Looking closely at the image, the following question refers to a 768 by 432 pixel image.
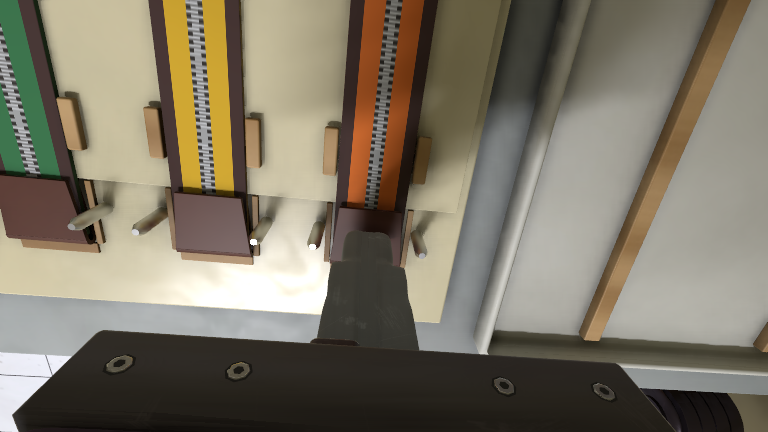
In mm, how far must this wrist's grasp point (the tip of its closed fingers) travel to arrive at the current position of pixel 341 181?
34

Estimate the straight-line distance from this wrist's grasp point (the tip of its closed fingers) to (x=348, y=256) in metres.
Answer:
0.027

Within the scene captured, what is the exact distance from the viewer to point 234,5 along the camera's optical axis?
0.136 m

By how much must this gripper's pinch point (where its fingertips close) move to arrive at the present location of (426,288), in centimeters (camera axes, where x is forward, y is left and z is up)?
(3.4, -3.2, -2.4)

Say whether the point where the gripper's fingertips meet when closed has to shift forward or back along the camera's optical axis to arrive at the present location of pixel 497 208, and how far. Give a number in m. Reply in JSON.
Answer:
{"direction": "forward", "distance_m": 0.029}

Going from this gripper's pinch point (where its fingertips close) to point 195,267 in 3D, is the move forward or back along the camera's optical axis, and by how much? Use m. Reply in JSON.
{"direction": "forward", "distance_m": 0.023}

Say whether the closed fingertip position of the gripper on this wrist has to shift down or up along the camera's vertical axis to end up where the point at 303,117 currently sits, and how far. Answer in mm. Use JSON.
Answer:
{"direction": "up", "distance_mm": 59}

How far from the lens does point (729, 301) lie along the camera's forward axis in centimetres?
21.7

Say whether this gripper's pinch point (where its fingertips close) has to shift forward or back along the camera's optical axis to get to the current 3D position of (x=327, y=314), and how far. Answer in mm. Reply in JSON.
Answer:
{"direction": "back", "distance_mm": 61}

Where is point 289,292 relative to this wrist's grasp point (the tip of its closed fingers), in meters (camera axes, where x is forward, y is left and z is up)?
(0.031, 0.044, -0.026)

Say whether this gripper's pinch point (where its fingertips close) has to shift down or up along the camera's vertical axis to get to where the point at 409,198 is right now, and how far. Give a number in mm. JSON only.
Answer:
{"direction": "up", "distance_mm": 25}

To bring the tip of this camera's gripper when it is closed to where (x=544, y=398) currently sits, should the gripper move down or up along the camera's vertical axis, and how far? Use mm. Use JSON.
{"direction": "down", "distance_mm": 19}

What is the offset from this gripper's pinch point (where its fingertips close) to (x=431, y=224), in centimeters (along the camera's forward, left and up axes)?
(1.8, -3.2, 1.2)

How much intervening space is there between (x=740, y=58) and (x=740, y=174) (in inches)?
2.35

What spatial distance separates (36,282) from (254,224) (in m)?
0.123

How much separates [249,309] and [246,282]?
0.018m

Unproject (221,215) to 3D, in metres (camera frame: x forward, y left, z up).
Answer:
(0.167, 0.077, 0.000)

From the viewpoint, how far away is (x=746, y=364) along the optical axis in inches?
8.97

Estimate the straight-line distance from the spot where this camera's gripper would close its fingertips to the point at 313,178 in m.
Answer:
0.042

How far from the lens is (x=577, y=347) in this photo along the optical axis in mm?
224
